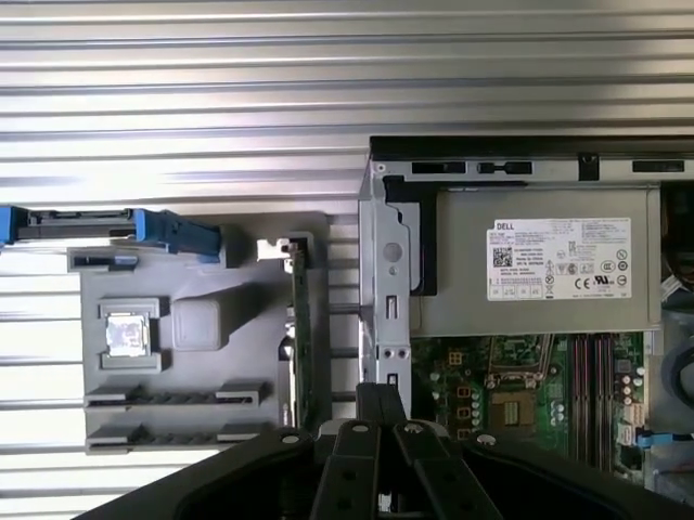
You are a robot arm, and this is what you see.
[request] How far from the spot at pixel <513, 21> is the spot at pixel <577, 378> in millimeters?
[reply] 318 mm
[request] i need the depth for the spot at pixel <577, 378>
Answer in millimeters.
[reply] 366 mm
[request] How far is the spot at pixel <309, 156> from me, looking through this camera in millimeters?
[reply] 376 mm
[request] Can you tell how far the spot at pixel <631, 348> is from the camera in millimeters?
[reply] 372 mm
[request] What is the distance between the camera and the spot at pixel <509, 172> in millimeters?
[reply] 214 mm
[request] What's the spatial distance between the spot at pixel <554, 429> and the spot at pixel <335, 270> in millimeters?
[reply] 237 mm
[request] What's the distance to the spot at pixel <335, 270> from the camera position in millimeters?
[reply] 377 mm
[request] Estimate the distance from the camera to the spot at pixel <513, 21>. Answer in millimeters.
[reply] 375 mm
